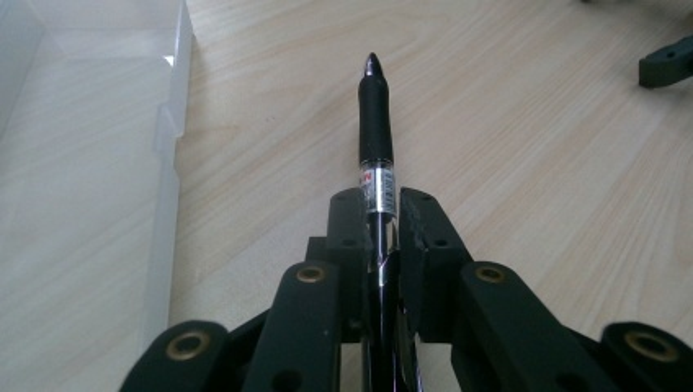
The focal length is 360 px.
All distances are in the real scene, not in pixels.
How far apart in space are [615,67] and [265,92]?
0.659 ft

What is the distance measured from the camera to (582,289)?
13.3 cm

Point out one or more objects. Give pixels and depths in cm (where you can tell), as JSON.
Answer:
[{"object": "black pen", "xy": [376, 123], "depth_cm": 12.2}, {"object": "clear barrel", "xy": [378, 175]}]

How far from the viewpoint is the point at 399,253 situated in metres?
0.094

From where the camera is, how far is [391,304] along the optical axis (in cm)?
8.9

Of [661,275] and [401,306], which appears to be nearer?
[401,306]

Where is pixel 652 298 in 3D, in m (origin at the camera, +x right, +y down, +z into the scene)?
(0.117, 0.039, 0.135)

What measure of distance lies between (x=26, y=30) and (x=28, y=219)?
0.325ft

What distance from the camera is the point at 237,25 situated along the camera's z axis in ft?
0.615

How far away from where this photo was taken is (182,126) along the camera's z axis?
0.495ft

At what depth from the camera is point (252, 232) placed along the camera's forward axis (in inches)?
5.15

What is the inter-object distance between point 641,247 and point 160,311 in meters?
0.186

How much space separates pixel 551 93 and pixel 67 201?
227mm

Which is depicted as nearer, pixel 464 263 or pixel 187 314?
pixel 464 263

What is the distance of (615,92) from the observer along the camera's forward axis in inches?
7.65

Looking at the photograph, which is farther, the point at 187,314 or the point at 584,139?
the point at 584,139

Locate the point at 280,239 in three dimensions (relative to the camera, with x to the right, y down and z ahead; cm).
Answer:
(-2.4, 1.6, 13.1)

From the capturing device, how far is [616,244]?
0.145 m
